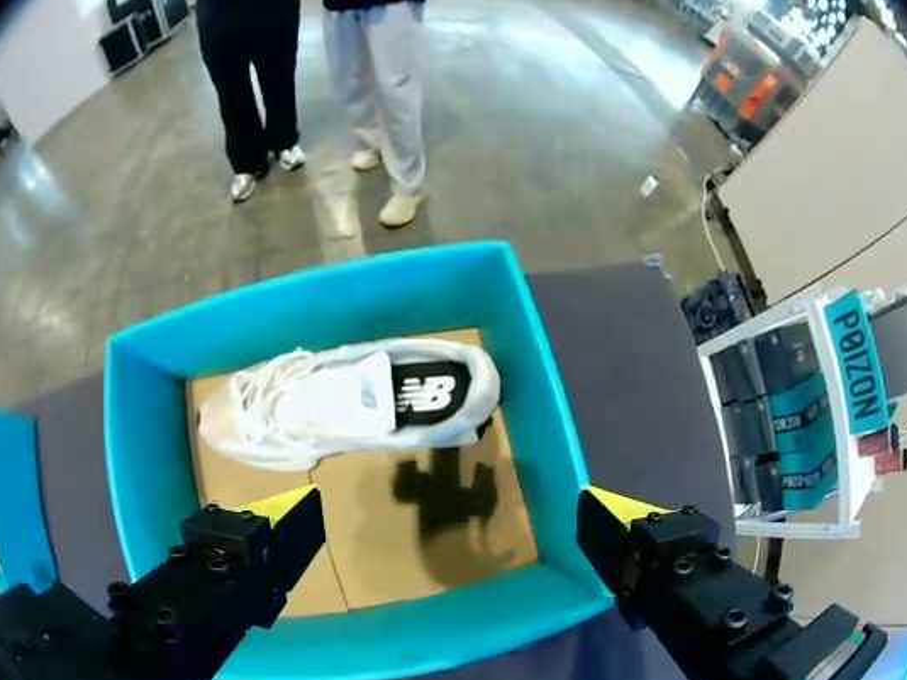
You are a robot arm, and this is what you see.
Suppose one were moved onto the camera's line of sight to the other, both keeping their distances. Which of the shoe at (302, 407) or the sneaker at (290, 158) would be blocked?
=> The sneaker.
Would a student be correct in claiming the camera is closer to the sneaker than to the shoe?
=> No.
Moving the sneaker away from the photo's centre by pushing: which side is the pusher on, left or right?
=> Right.
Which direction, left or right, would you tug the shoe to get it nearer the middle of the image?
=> Right.
